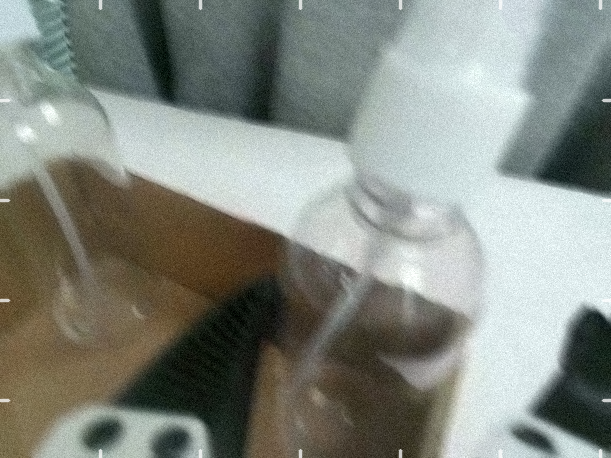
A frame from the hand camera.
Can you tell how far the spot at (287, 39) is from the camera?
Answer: 309 millimeters
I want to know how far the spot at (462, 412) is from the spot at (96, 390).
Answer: 151 millimeters
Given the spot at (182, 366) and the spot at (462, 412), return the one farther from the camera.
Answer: the spot at (462, 412)
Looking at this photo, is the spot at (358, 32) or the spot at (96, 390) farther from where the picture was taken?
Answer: the spot at (358, 32)
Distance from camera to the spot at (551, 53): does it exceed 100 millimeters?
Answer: yes
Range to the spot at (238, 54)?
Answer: 345 millimeters
